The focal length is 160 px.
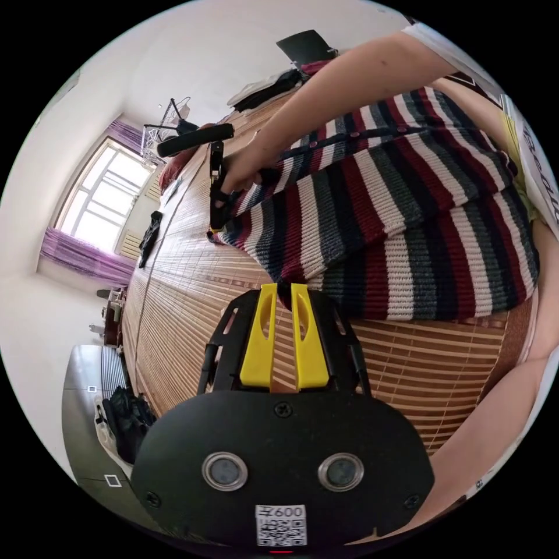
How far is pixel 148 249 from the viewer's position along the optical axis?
43.08 inches

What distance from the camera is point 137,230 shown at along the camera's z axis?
3.37 meters

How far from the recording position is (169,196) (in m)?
1.28
